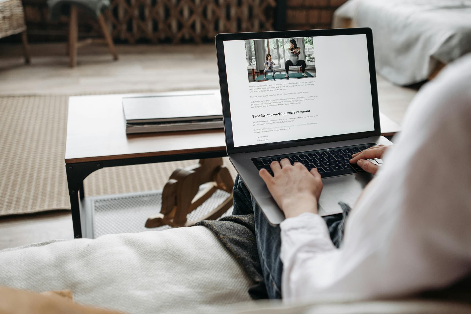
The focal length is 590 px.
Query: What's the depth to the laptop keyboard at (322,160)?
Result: I'd estimate 121.7 centimeters.
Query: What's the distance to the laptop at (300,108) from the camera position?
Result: Looks like 125.1 centimeters.
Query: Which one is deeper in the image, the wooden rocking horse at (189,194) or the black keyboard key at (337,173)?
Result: The wooden rocking horse is further away.
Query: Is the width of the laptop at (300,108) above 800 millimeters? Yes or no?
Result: no
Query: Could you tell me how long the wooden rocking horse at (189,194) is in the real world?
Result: Probably 27.7 centimeters.
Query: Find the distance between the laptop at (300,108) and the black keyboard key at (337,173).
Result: About 16.8 centimeters, straight-line.
